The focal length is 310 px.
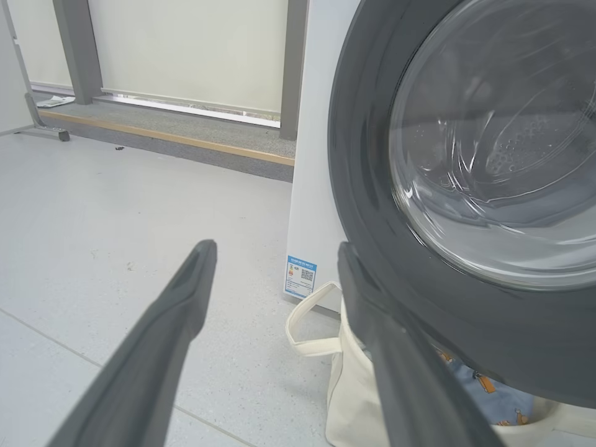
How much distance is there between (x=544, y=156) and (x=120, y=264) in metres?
0.920

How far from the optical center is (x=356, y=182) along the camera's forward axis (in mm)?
490

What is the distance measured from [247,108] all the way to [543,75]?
1352 millimetres

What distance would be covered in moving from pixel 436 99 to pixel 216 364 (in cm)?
59.0

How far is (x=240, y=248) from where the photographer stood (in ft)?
2.975

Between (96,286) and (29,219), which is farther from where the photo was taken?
(29,219)

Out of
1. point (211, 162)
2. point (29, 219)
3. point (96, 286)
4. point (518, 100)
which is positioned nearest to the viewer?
point (518, 100)

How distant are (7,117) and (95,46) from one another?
63.9cm

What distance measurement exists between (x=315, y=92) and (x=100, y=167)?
1.227 m

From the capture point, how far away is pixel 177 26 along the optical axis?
55.83 inches

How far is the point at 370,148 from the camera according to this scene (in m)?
0.465

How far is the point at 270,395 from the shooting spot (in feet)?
1.807

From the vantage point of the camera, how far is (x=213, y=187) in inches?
48.57

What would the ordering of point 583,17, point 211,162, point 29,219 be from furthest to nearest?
point 211,162, point 29,219, point 583,17

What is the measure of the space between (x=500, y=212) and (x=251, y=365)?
1.681 ft

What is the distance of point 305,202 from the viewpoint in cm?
58.1

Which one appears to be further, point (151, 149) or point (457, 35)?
point (151, 149)

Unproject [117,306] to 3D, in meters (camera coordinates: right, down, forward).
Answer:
(-0.412, 0.189, 0.682)

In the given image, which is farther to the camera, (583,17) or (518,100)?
(518,100)

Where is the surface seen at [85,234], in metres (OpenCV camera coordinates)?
(-0.639, 0.035, 0.889)

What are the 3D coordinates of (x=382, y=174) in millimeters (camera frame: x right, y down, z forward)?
(130, -76, 484)

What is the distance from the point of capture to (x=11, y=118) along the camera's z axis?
135.2cm

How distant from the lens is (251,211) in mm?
1095
